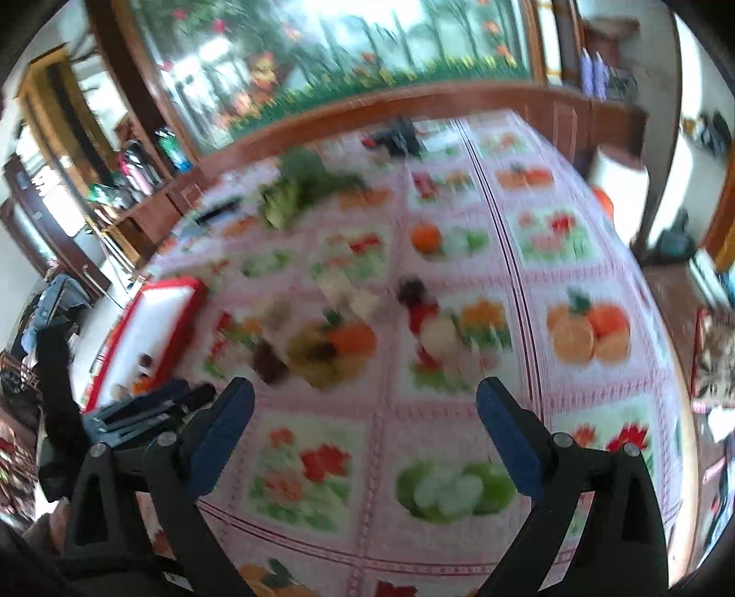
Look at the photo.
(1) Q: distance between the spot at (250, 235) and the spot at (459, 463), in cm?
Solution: 43.4
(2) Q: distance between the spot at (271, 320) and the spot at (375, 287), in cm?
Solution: 11.4
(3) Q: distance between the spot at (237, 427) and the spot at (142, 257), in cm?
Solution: 195.1
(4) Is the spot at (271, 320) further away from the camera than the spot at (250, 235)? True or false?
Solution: false
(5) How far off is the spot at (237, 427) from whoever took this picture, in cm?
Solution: 8.9
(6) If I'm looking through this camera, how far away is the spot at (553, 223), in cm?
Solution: 26.5
